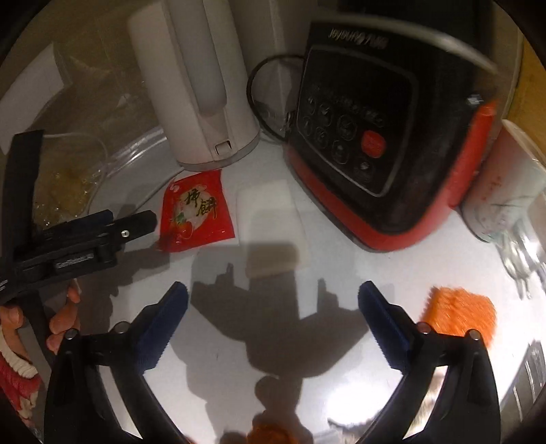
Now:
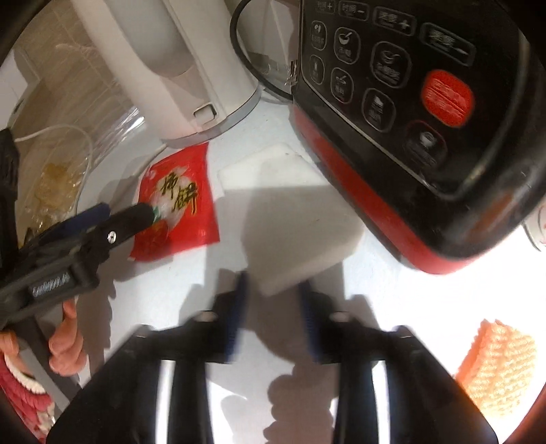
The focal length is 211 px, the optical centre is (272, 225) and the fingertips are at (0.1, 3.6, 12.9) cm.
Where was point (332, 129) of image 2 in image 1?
[313, 163]
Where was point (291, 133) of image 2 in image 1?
[285, 166]
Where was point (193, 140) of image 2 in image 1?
[209, 166]
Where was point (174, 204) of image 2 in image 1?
[198, 211]
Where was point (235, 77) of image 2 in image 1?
[245, 121]
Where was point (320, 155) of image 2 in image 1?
[303, 179]
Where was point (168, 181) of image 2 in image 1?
[192, 195]
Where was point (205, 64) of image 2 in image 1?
[228, 110]
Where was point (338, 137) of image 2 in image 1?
[316, 167]
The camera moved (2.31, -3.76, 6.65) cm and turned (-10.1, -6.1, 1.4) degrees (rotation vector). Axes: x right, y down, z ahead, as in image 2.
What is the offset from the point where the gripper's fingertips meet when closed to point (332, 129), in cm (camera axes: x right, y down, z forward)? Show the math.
Same point in image 1: (313, 163)
Lens distortion: too large to triangulate
Depth ≈ 11.3 cm
Right of the camera ≈ 3.5 cm
Down from the camera ≈ -5.7 cm
From the fingertips = (right, down, depth) - fingertips = (3.5, -5.7, 11.3) - (0.1, 3.6, 12.9) = (3.4, -9.3, -1.6) cm
If I closed now, would that point be between the fingertips? no
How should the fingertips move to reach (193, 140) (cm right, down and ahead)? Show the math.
Same point in image 1: (209, 166)
Lens distortion: too large to triangulate
Depth ≈ 20.0 cm
Right of the camera ≈ -8.5 cm
Down from the camera ≈ -9.0 cm
From the fingertips = (right, down, depth) - fingertips = (-8.5, -9.0, 20.0) - (0.1, 3.6, 12.9) = (-8.6, -12.6, 7.1) cm
If I closed now, would that point be between the fingertips? no
